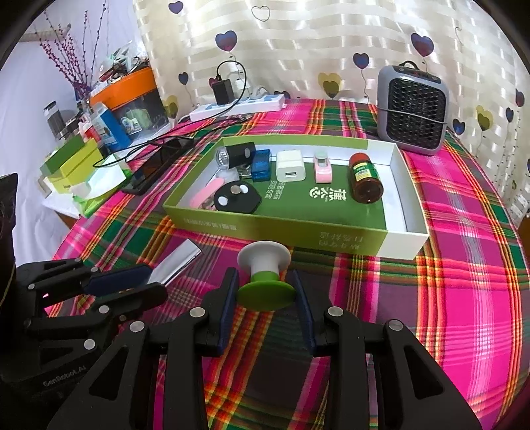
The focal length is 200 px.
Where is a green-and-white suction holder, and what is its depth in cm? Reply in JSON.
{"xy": [264, 259], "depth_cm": 11.7}
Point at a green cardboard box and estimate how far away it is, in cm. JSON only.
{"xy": [403, 235], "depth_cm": 12.2}
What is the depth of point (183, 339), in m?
0.060
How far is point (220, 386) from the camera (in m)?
0.104
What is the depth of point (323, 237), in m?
0.151
